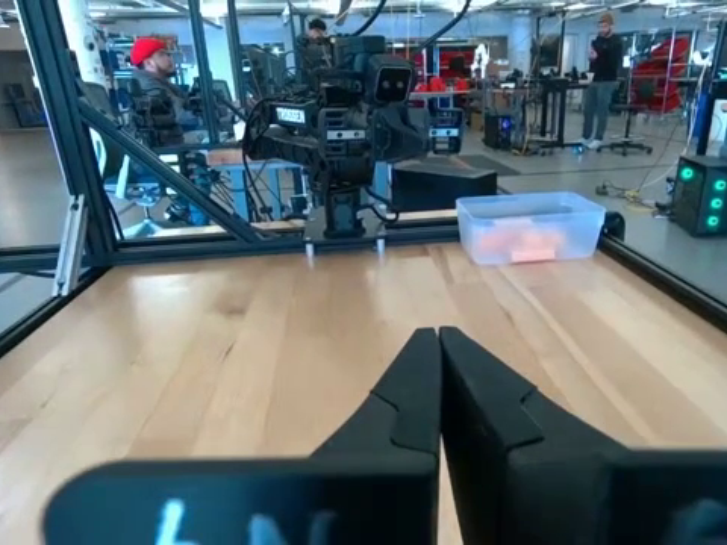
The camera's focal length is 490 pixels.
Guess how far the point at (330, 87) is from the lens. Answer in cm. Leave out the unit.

63.8

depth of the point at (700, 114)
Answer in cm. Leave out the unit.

362.7

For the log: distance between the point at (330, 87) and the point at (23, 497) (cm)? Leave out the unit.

52.3

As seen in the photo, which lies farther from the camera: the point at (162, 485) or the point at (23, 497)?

point at (23, 497)

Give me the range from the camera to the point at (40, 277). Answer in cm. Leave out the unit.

70.9

